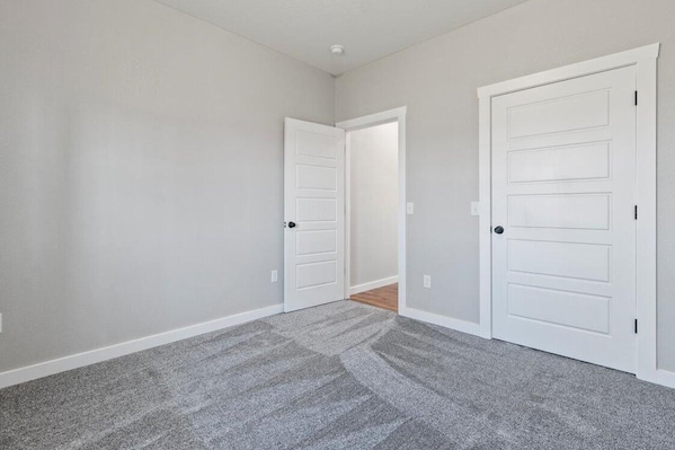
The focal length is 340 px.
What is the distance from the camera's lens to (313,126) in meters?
3.86

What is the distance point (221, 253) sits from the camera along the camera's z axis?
323cm

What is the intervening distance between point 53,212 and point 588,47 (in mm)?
3920

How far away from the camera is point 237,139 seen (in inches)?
131

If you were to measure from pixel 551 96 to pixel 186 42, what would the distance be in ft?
9.93

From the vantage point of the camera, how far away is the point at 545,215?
2656mm

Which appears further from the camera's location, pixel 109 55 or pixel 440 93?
pixel 440 93

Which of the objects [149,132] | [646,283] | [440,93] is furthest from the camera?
[440,93]

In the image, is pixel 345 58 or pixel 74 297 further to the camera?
pixel 345 58

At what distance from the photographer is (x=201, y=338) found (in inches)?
117

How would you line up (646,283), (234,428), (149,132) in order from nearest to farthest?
(234,428), (646,283), (149,132)

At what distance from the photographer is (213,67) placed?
3.13 meters

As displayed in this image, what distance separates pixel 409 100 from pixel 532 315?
2.30 meters

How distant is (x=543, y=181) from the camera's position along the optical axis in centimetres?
266

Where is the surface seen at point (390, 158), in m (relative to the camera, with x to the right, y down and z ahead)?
(0.80, -1.01, 5.17)

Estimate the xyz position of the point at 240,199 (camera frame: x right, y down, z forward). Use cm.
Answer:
(-95, -25, 336)

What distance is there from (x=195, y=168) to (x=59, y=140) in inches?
37.1

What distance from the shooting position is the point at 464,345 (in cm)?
280

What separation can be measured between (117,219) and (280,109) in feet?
6.26

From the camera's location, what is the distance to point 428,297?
3.40 meters

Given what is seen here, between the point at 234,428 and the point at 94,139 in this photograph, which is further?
the point at 94,139

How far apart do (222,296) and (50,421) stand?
152 cm

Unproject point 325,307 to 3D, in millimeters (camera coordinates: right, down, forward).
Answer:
(-140, 931, 3900)
